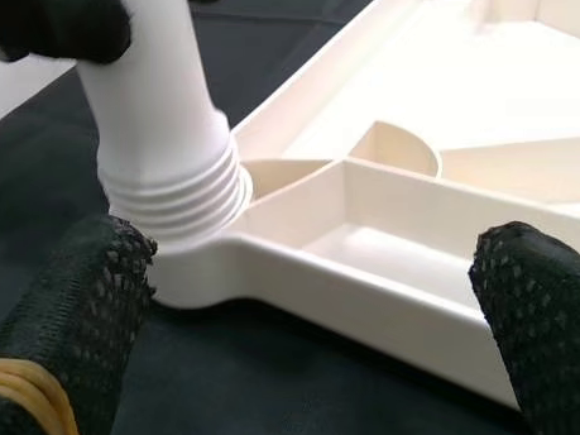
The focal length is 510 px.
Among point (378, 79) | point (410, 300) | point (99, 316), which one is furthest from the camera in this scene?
point (378, 79)

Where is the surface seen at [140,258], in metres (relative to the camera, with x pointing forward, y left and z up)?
(0.089, 0.027, -0.007)

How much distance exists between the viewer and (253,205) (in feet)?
0.659

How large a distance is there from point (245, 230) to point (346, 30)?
174 mm

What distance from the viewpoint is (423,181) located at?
20.4 cm

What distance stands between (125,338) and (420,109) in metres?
0.256

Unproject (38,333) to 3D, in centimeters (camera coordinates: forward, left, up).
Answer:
(6.3, 3.2, -1.5)

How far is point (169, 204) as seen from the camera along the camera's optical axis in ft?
0.611

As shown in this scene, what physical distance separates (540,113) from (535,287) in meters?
0.241

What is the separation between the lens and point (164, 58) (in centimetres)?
16.5

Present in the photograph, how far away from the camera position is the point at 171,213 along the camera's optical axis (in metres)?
0.188

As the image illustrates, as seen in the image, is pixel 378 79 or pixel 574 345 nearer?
pixel 574 345

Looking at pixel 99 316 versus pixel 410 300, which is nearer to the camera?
pixel 99 316

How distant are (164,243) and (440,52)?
9.68 inches

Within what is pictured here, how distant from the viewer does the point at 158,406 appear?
183mm

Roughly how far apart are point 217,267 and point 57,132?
0.203 meters

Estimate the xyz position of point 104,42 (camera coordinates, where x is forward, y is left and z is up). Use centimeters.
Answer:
(15.0, 5.6, 5.2)

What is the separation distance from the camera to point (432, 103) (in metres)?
0.304

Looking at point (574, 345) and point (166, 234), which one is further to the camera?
point (166, 234)

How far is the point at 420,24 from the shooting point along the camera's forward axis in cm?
38.3

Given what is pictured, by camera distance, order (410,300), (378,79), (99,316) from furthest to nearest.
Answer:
(378,79) > (410,300) > (99,316)

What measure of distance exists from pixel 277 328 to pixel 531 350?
0.424 ft

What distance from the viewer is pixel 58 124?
0.343 m
